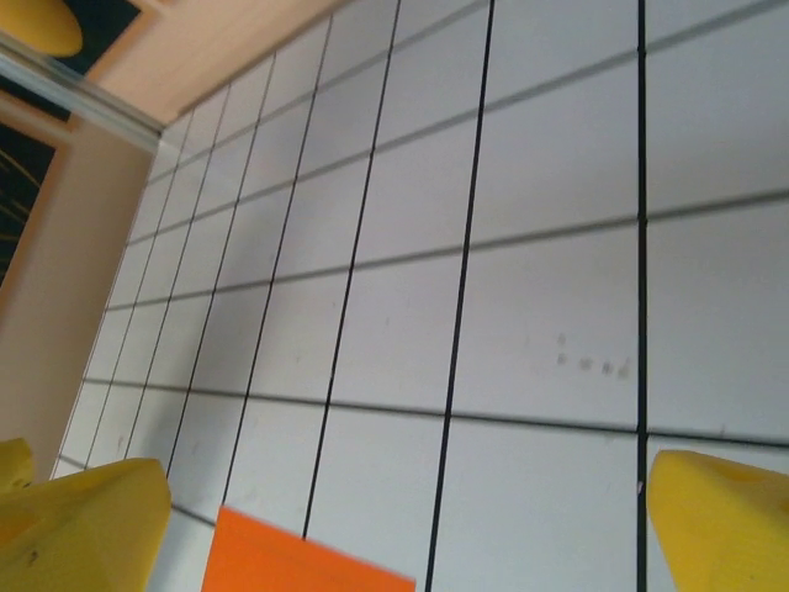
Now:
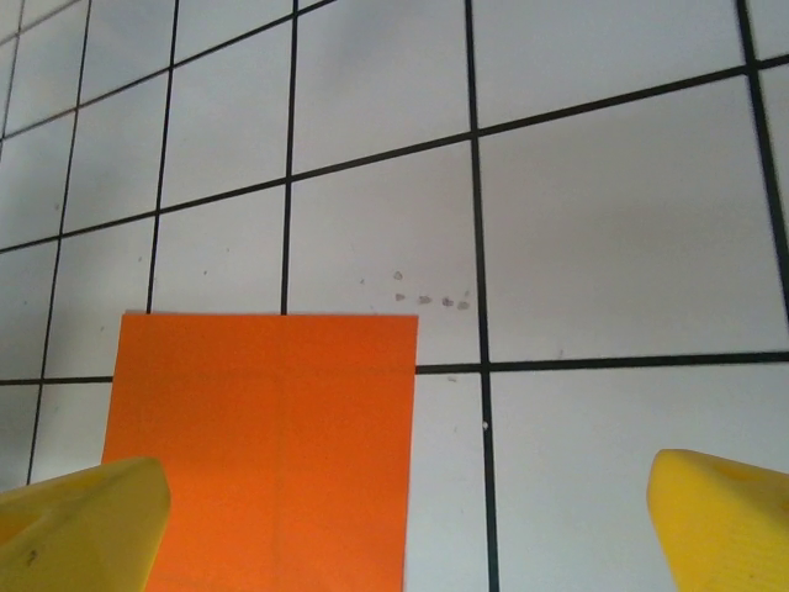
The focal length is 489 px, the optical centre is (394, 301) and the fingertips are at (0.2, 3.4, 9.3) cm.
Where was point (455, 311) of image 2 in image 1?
[615, 377]
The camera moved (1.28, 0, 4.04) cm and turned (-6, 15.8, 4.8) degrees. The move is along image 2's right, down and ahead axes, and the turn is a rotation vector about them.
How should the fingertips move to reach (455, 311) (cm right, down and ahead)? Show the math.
Same point in image 1: (615, 377)
Lens distortion: small, but there's too little parallax to triangulate reliably
Depth by eye: about 20.0 cm
Right of the camera = (x - centre x) * depth / focal length = (455 - 394) * 20.0 / 489 = 2.5 cm
Down from the camera = (y - centre y) * depth / focal length = (311 - 301) * 20.0 / 489 = 0.4 cm
Offset = (right, down, depth) - fingertips = (2.5, 0.4, 20.0) - (0.2, 3.4, 9.3) = (2.3, -3.0, 10.7) cm
Between the fingers? no
